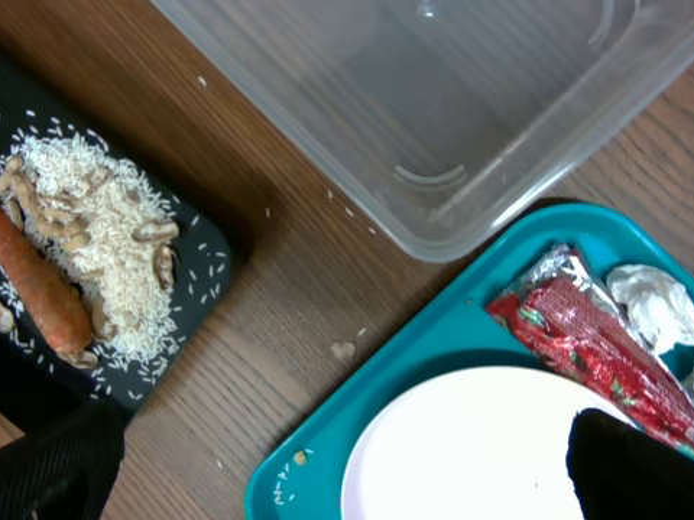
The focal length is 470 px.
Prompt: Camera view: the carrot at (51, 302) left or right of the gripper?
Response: Left

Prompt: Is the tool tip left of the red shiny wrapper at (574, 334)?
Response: Yep

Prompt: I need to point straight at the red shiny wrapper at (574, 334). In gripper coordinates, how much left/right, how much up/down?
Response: Right by 11.8 cm; down by 6.8 cm

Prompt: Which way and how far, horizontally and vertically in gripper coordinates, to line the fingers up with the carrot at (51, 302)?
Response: Left by 18.2 cm; down by 7.7 cm

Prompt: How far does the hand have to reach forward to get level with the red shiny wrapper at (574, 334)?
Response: 13.0 cm

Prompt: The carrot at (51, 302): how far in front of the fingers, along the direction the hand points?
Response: 17.5 cm

